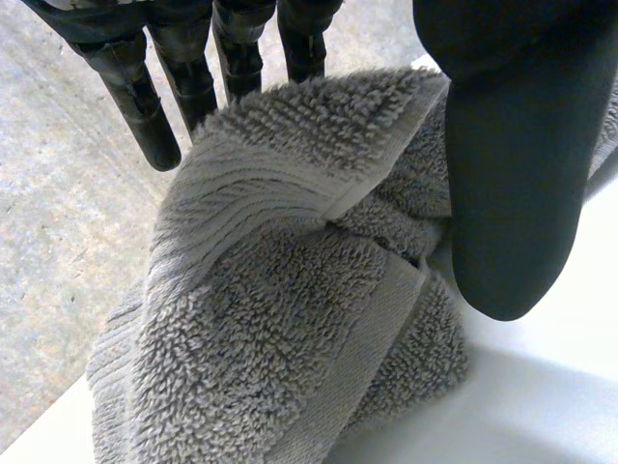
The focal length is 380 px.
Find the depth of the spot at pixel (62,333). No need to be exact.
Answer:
59 cm
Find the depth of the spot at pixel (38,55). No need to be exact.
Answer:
60 cm
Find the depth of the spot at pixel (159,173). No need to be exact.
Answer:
68 cm
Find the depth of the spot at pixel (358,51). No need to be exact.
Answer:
91 cm
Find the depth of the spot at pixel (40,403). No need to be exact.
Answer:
58 cm
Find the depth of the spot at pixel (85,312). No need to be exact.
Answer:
61 cm
